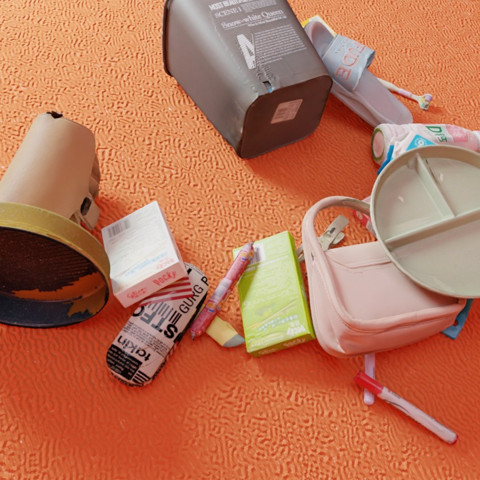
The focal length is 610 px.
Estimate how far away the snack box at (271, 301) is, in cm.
80.3
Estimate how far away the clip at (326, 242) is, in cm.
87.7
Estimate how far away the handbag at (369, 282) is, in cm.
81.1
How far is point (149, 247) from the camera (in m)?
0.77
